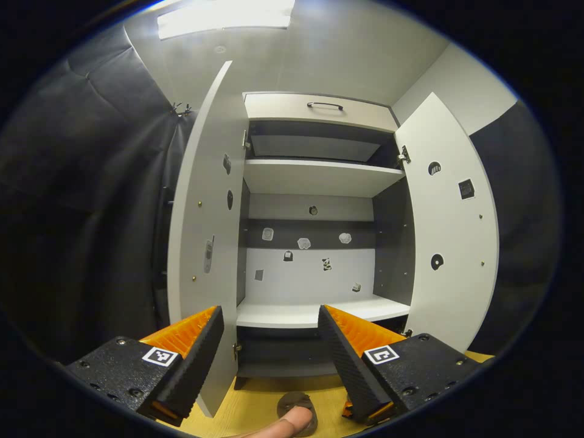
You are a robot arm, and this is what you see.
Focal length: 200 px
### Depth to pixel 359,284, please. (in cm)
66.4

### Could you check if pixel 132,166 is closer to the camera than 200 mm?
no

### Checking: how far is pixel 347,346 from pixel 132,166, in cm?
80.1

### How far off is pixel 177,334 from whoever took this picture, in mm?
84

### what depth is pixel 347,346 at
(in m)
0.083

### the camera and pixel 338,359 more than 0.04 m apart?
yes

